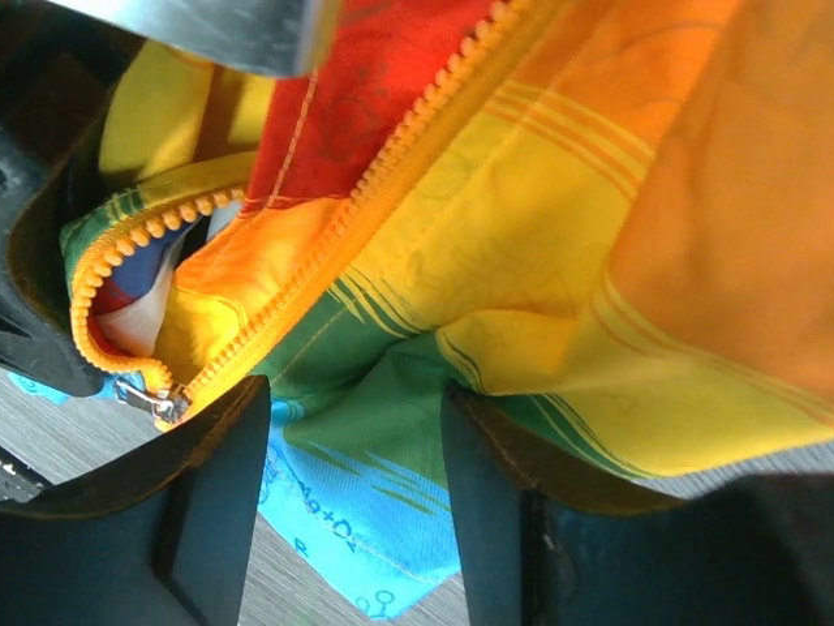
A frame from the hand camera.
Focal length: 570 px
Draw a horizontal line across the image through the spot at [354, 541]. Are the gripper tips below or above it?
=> Above
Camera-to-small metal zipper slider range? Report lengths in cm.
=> Approx. 16.5cm
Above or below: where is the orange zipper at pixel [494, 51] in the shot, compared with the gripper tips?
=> Above
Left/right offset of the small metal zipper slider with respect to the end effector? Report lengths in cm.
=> 5.5cm left
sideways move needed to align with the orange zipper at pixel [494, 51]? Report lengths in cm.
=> 2.3cm right
